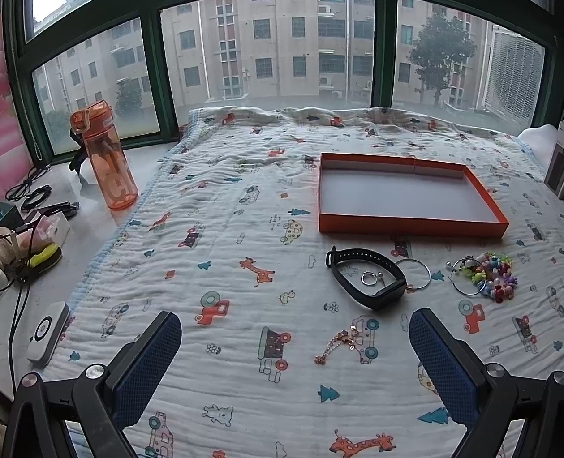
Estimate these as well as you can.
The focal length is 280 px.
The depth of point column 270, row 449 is 17 cm.
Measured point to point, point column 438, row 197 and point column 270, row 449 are 44 cm apart.
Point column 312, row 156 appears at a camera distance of 54 cm.
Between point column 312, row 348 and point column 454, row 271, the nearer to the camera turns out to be point column 312, row 348.
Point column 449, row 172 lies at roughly 47 cm from the camera.
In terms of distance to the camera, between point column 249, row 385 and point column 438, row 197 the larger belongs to point column 438, row 197.
